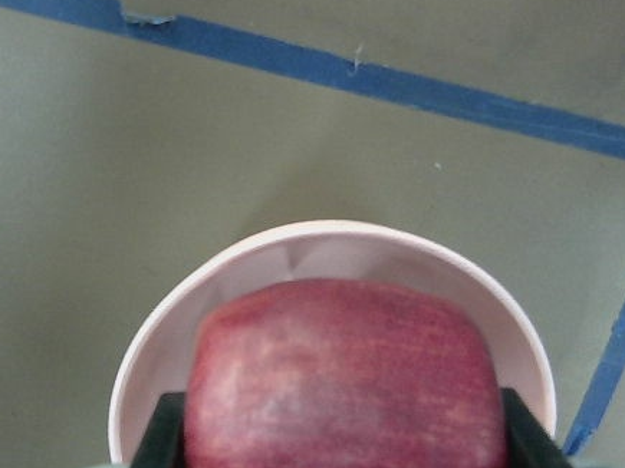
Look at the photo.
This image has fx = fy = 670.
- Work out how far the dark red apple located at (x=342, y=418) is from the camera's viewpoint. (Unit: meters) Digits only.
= 0.124
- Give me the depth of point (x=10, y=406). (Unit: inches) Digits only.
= 9.0
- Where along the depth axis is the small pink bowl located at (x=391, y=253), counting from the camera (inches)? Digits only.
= 8.3
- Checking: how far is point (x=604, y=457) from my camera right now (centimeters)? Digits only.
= 25.0
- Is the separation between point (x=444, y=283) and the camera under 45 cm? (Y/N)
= Y
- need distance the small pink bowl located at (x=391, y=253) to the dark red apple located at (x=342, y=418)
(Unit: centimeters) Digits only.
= 9.3
